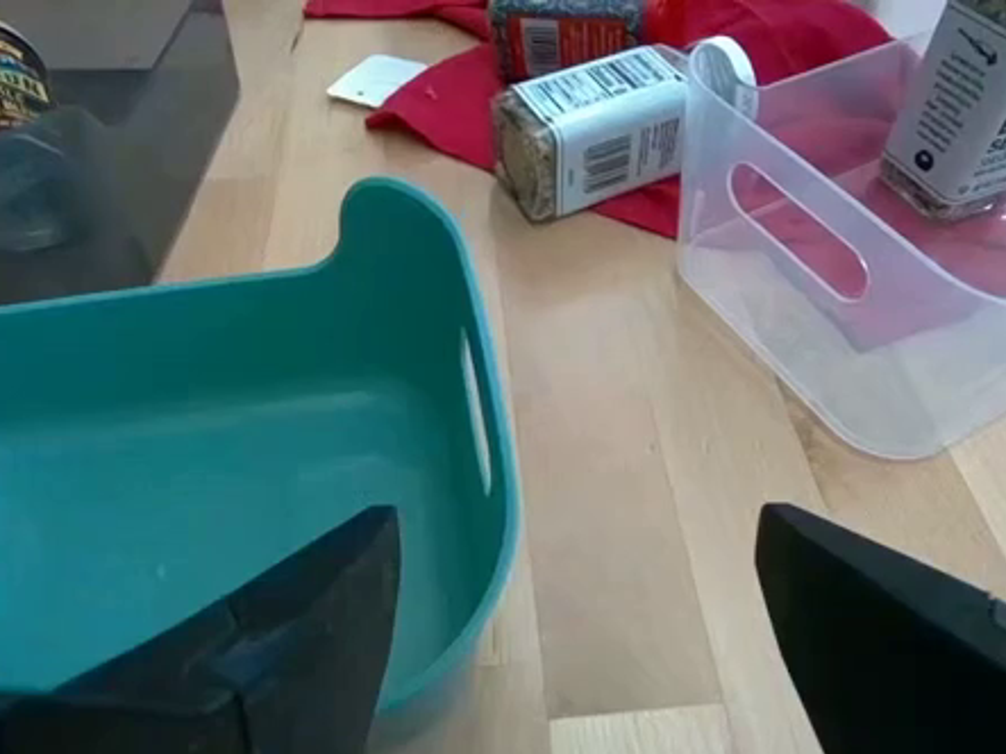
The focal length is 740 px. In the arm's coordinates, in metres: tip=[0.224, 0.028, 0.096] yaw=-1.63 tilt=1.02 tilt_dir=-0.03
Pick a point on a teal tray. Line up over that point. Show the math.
Teal tray: at (130, 523)
Spot straight below the gripper: (572, 729)
Error right in the picture ≈ -0.136 m
Error up in the picture ≈ 0.059 m
Picture right, in the arm's axes = (cos(yaw), sin(yaw)) = (cos(-1.63), sin(-1.63)) = (-0.059, -0.998)
Picture up, in the arm's axes = (-sin(yaw), cos(yaw)) = (0.998, -0.059)
Move = error right × picture right + error up × picture up = -0.136 × (-0.059, -0.998) + 0.059 × (0.998, -0.059) = (0.067, 0.132) m
New position = tip + move = (0.224, 0.028) + (0.067, 0.132) = (0.291, 0.160) m
Distance to move = √(0.067² + 0.132²) = 0.148 m
Lined up already (within 0.02 m)? 0.148 ≥ 0.02, so no
